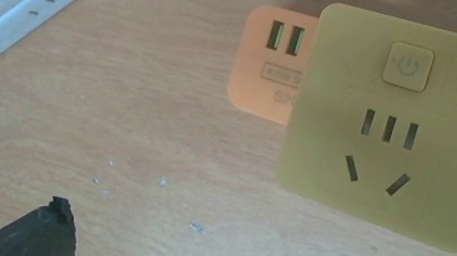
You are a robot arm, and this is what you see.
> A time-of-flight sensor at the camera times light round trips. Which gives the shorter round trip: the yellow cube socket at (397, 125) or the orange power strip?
the yellow cube socket
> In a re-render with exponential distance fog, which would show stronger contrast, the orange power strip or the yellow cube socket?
the yellow cube socket
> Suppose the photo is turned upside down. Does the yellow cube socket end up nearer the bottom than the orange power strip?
no
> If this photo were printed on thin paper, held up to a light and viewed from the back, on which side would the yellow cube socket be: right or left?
left
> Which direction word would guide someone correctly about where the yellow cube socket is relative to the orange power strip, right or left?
right
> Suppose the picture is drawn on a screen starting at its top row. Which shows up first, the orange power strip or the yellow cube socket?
the orange power strip
